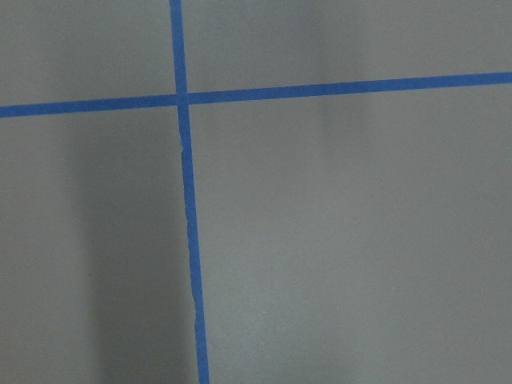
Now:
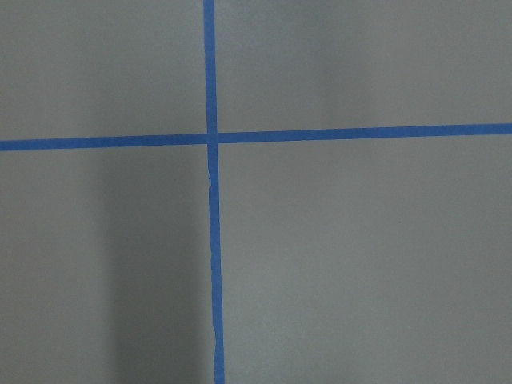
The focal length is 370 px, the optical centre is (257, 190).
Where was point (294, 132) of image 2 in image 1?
[268, 90]
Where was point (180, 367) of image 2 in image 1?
[160, 338]
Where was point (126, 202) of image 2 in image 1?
[94, 170]
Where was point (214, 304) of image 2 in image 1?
[192, 272]
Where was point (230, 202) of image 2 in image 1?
[205, 167]
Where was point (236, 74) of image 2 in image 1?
[205, 28]
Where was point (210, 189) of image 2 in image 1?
[182, 153]
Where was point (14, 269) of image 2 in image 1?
out of view
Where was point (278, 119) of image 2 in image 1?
[251, 76]
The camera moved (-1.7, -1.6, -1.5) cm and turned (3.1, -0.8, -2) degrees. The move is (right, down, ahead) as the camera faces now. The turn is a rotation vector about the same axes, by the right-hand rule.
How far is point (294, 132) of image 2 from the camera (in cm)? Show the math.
Same point in image 1: (268, 90)
Lens distortion: small
Corrected for the turn = (268, 90) rotated by (-3.1, 0.8, 2) degrees = (276, 112)
Disparity in y = 112 − 132 = -20 px
Pixels from centre = 112 − 190 = -78 px
Depth = (focal length × move down − pixels from centre × move ahead) / disparity = (370 × (-1.6) − (-78) × (-1.5)) / (-20) = (-592 − 117) / (-20) = -709 / (-20) = 35.5 cm
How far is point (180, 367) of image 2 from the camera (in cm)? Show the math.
Same point in image 1: (160, 338)
Lens distortion: small
Corrected for the turn = (160, 338) rotated by (-3.1, 0.8, 2) degrees = (158, 358)
Disparity in x = 158 − 180 = -22 px
Pixels from centre = 158 − 257 = -99 px
Depth = (focal length × move right − pixels from centre × move ahead) / disparity = (370 × (-1.7) − (-99) × (-1.5)) / (-22) = (-629 − 148.5) / (-22) = -777.5 / (-22) = 35.3 cm
